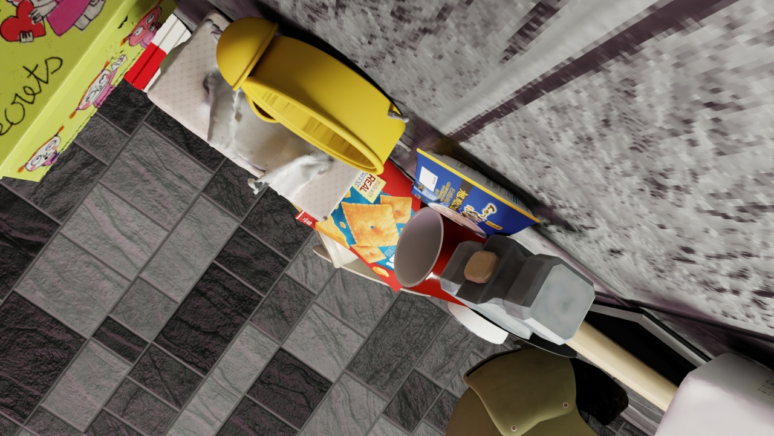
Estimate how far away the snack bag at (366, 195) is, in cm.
58.1
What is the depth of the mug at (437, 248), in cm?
50.3
